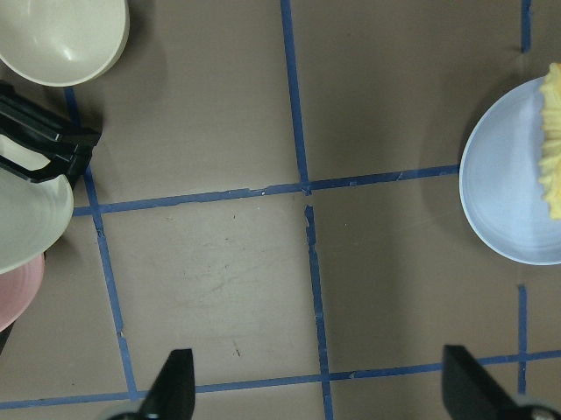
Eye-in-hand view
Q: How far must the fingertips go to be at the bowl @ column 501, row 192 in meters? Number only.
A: 0.378
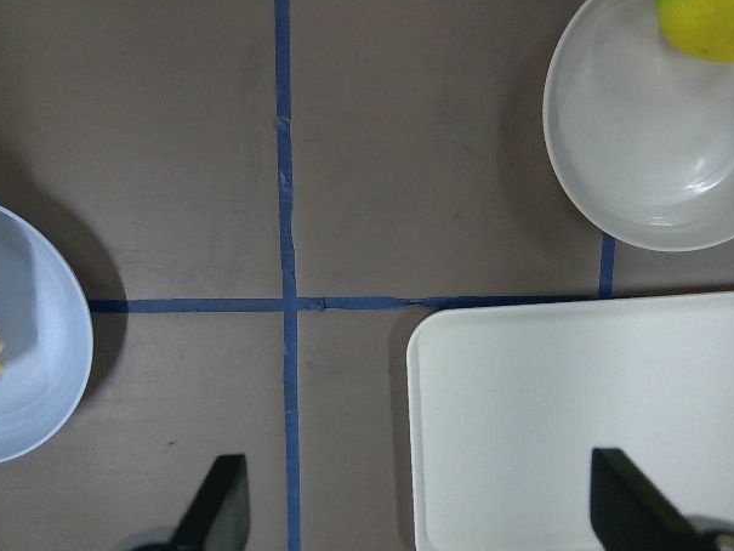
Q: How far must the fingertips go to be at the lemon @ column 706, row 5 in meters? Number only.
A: 0.340
